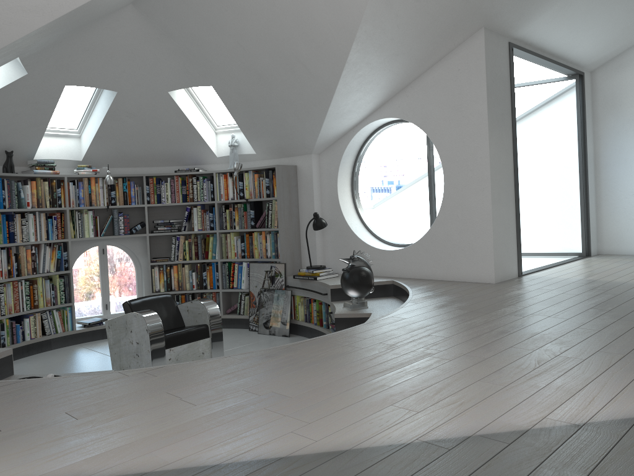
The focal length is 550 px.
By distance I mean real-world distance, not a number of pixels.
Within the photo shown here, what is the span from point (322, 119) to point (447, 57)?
1425mm

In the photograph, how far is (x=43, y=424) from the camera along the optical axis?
86.3 inches

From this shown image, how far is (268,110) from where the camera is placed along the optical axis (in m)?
6.16

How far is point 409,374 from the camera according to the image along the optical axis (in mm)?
2604

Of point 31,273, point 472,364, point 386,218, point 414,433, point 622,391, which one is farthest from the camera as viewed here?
point 386,218

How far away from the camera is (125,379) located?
108 inches

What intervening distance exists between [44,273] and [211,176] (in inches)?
89.9

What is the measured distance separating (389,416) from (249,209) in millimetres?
5124

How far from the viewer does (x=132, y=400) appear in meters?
2.42

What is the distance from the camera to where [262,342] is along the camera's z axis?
20.6 ft

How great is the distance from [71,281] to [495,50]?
17.8 feet

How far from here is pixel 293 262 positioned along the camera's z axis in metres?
6.83

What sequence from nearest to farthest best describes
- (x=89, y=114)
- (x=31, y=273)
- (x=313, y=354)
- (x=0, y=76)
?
(x=313, y=354), (x=0, y=76), (x=31, y=273), (x=89, y=114)

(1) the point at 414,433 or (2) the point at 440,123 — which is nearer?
(1) the point at 414,433

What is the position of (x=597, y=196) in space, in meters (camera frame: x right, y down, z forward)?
(3.79, -0.33, 7.42)

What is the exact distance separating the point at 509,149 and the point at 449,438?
167 inches

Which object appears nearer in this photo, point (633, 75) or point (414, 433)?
point (414, 433)

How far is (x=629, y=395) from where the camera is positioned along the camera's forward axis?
7.17ft

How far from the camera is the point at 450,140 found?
5534 mm

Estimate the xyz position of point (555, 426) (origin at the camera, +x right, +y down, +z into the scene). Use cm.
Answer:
(84, 72, 193)

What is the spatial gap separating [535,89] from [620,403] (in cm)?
4050

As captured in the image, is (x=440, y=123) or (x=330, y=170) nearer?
(x=440, y=123)

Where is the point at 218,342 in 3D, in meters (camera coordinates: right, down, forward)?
(-0.96, 1.17, 5.33)
